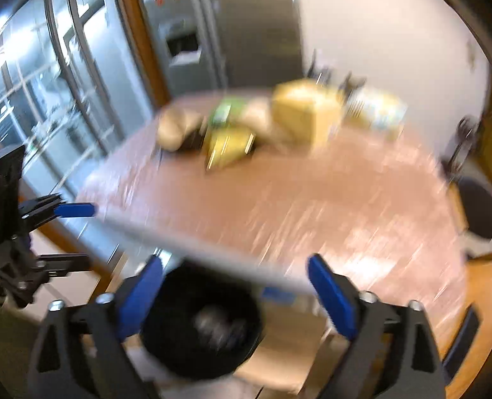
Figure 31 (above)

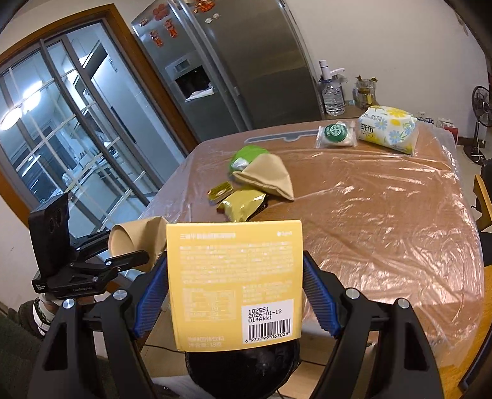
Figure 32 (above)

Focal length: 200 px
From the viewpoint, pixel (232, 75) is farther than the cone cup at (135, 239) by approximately 0.737 m.
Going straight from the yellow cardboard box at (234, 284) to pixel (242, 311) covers 0.016 m.
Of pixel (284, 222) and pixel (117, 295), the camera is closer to pixel (117, 295).
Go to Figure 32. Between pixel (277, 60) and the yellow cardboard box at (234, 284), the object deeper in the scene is pixel (277, 60).
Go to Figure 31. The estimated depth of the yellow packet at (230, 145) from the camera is 0.280 m.
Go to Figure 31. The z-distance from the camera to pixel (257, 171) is 0.271 m.
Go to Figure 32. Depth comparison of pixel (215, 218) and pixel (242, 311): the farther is pixel (215, 218).
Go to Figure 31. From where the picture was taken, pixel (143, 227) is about 0.209 m away.
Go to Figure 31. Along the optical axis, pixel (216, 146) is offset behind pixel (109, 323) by 0.238 m.
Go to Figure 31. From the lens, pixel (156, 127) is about 0.447 m away.
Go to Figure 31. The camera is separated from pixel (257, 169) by 0.274 m.
